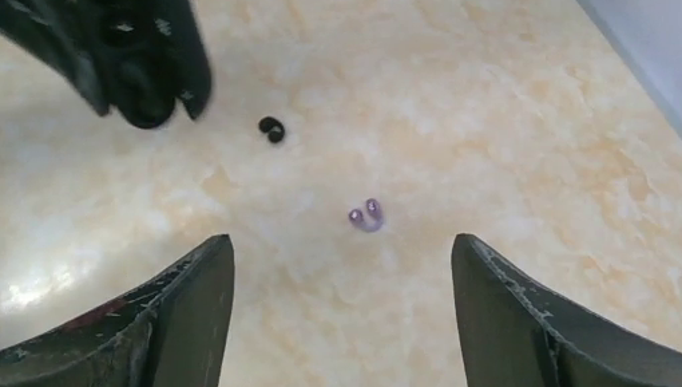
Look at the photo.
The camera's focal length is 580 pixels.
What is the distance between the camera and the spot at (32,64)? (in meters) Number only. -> 0.56
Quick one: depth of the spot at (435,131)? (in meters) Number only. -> 0.57
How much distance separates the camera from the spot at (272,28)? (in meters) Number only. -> 0.61
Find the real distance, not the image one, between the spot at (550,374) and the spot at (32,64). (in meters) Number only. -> 0.61
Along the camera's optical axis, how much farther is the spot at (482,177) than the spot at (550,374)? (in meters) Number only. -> 0.47
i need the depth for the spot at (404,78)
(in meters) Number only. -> 0.59
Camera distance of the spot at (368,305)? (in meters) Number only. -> 0.48
